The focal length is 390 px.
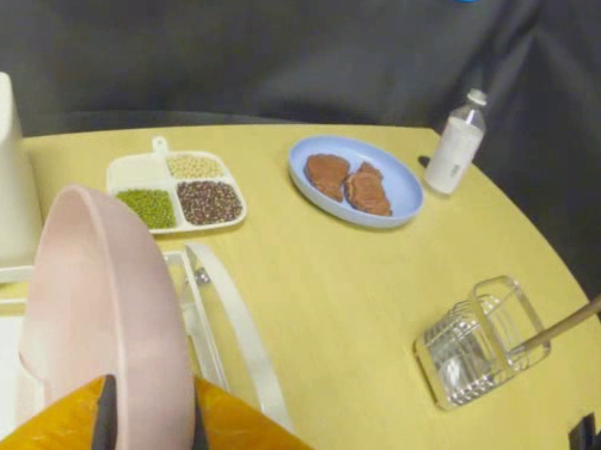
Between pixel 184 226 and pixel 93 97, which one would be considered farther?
pixel 93 97

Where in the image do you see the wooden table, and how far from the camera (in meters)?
[338, 312], 0.406 meters

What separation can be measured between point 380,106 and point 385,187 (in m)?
0.392

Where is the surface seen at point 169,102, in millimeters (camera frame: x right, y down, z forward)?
(-247, -287, 717)

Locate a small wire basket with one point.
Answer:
(476, 347)

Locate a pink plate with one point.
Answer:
[105, 312]

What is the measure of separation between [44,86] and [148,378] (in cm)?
71.8

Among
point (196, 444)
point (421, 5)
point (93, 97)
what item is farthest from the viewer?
point (421, 5)

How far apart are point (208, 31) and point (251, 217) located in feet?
1.439

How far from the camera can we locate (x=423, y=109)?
955 millimetres

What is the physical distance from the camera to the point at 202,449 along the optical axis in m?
0.084

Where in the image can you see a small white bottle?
(455, 145)

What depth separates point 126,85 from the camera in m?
0.645

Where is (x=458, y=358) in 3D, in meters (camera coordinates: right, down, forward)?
(0.161, 0.136, 0.331)

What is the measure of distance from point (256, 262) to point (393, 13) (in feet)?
2.378

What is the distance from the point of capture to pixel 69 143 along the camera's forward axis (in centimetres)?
53.0

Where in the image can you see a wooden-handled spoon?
(565, 326)

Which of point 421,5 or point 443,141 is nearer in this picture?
point 443,141

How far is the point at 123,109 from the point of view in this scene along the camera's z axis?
68.2cm

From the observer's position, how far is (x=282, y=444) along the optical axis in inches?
3.60

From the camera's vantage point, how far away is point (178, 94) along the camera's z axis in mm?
714

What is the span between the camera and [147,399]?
8.2 centimetres
